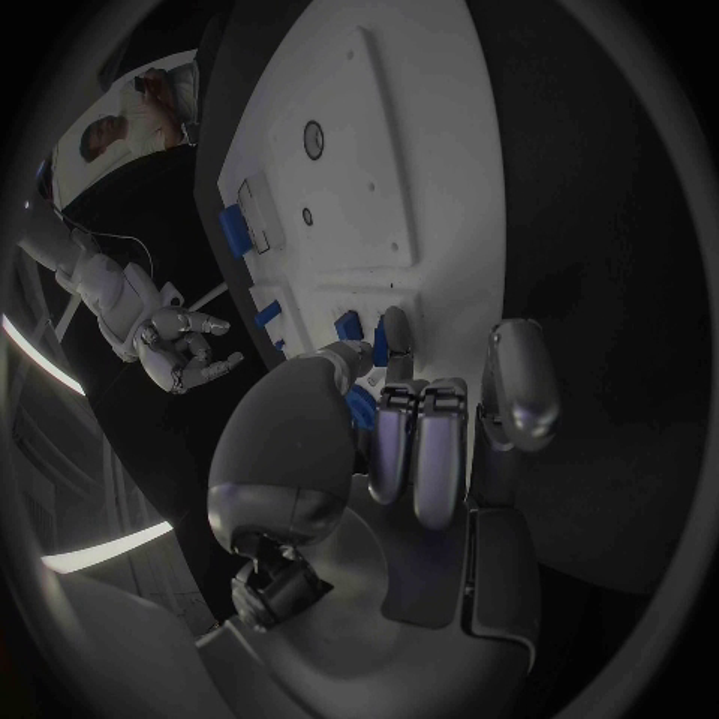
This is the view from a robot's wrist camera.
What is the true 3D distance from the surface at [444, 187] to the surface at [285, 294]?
8.3in
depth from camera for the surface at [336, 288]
6.9in
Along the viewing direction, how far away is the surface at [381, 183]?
3.7in
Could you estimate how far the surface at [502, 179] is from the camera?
2.5in
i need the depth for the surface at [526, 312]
3.4in
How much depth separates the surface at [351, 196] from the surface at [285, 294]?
5.1in
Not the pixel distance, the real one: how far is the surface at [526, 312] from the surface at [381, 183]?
3.8in
